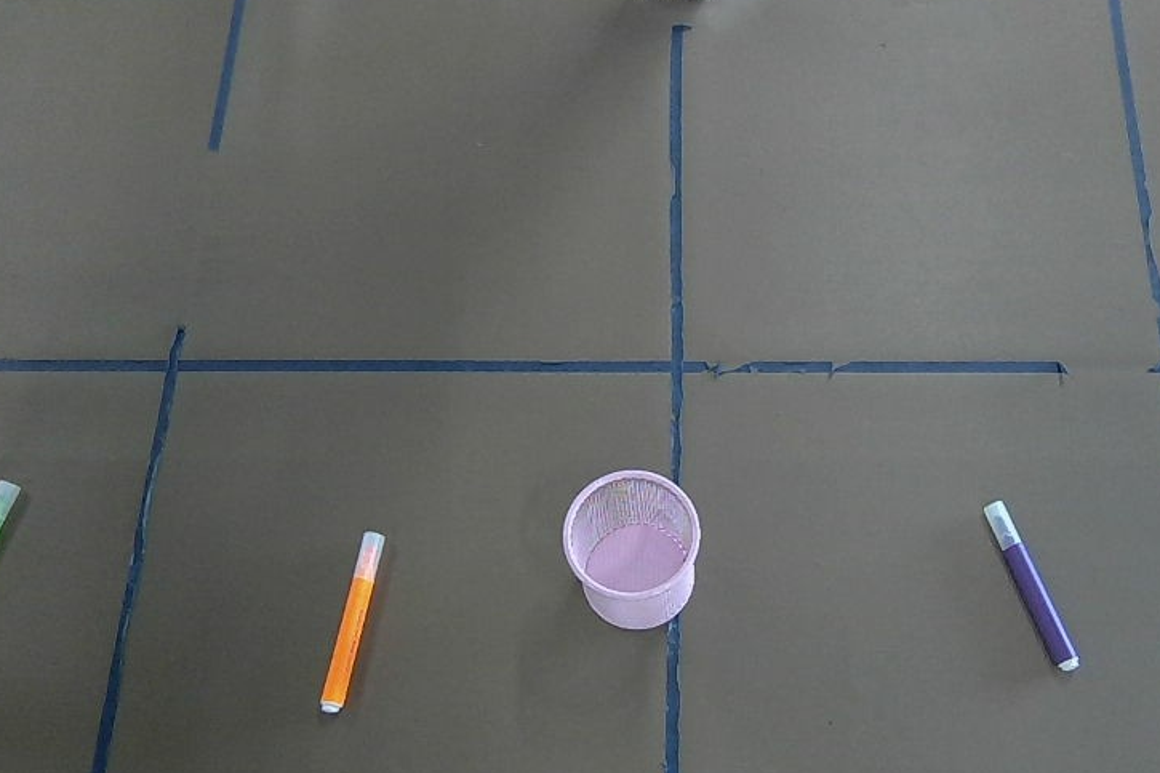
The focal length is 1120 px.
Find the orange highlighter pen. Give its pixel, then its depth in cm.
(344, 652), 80.4 cm
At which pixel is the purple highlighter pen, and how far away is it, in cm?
(1029, 584), 82.7 cm
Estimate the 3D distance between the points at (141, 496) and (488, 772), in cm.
34.6
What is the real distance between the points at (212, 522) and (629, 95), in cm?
50.6
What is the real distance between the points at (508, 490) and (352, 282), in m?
0.232
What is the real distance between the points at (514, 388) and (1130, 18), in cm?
66.2
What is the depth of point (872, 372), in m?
0.897
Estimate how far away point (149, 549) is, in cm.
83.5
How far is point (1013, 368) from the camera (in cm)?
89.8
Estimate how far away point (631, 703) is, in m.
0.798
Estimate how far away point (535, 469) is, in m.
0.863
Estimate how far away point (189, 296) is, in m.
0.918
